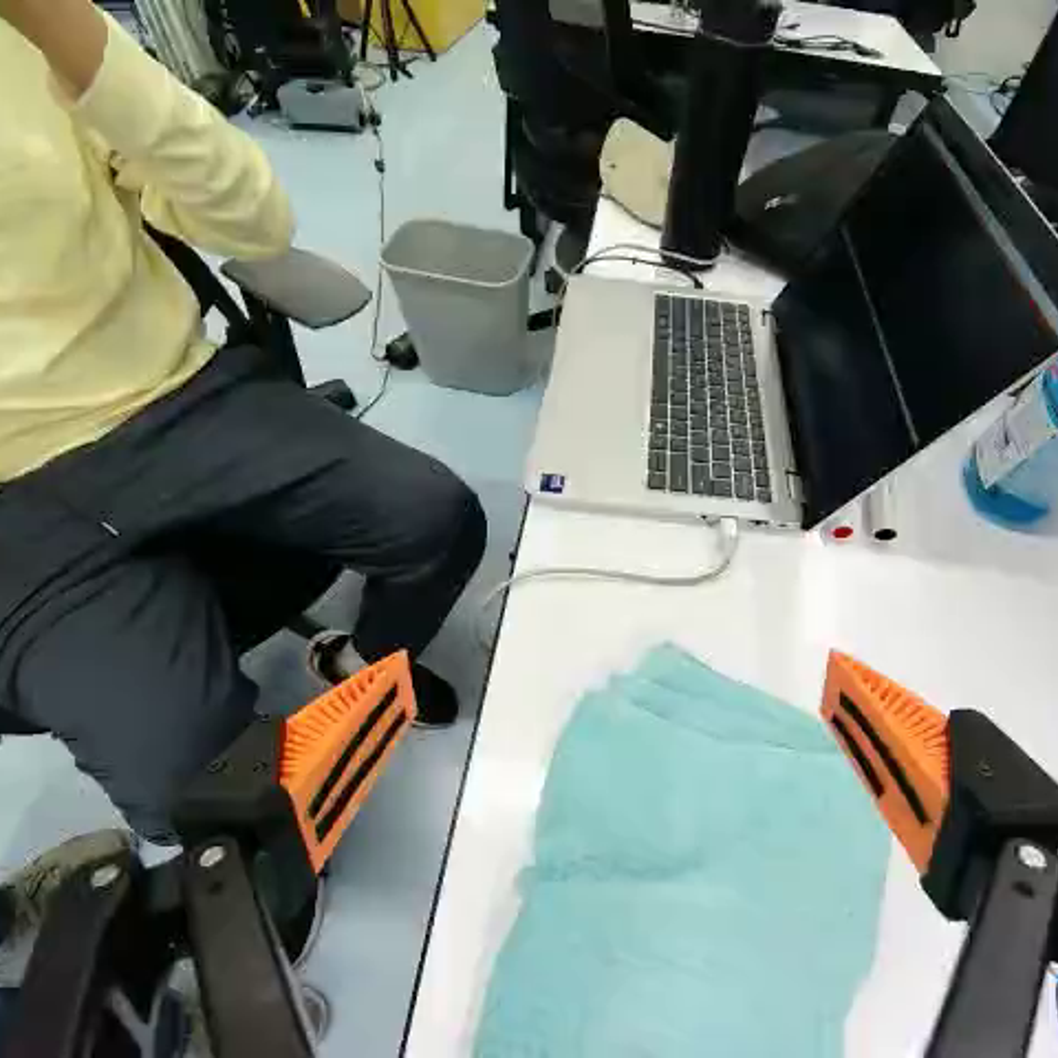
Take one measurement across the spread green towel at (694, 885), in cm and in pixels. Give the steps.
Physical size ≈ 18.0 cm
Endpoints: (534, 840), (877, 938)
Apparent size = sqrt((877 - 534)^2 + (938 - 840)^2) = 357 px
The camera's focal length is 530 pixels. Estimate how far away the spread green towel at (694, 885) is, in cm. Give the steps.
Distance from the camera = focal length * physical size / apparent size = 530 * 18.0 / 357 = 26.7 cm
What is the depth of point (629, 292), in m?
0.563
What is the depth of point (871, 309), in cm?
42.2
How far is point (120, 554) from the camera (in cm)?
53.4
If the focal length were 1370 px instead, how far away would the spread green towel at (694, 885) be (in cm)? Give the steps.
Distance from the camera = focal length * physical size / apparent size = 1370 * 18.0 / 357 = 69.1 cm
